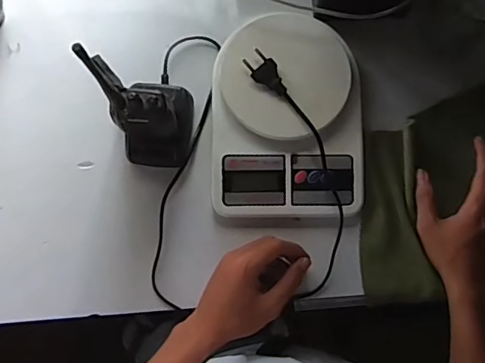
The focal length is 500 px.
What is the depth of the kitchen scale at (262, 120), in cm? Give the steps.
Edges: (287, 12), (287, 218)
True size ~ 22.4 cm
Size in the image = 218 - 12 = 206 px
Distance = focal length * true size / size in the image = 500 * 22.4 / 206 = 54.4 cm
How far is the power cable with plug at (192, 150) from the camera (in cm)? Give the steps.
Edges: (181, 39), (181, 311)
True size ~ 30.0 cm
Size in the image = 311 - 39 = 272 px
Distance = focal length * true size / size in the image = 500 * 30.0 / 272 = 55.1 cm
